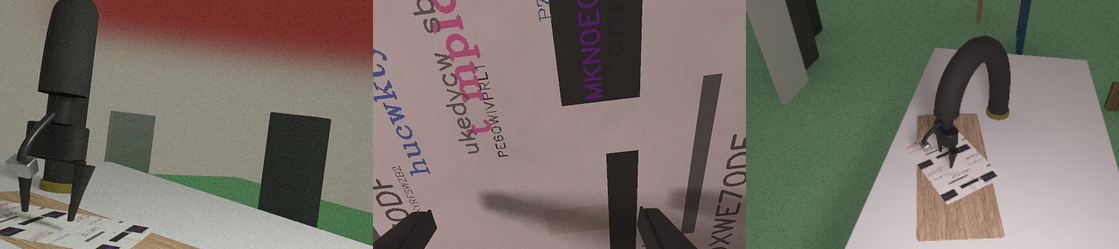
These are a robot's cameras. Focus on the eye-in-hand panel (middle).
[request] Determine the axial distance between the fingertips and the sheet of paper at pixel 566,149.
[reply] Approx. 0.017 meters.
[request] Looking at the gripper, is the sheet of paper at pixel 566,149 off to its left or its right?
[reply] I'm going with right.
